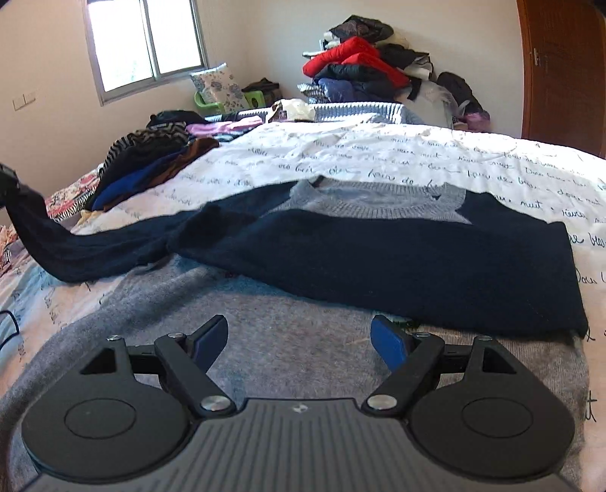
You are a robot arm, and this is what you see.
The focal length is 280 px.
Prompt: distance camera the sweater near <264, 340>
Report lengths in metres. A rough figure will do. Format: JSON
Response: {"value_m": 0.2}

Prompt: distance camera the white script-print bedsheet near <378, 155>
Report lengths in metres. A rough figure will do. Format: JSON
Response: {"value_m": 0.4}

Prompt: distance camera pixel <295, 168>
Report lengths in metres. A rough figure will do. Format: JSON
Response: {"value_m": 0.4}

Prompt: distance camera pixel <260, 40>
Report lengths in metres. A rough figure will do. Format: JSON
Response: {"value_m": 2.3}

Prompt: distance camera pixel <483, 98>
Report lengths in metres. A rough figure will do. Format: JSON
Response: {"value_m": 1.7}

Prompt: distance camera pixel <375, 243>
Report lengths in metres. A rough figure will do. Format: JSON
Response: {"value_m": 0.2}

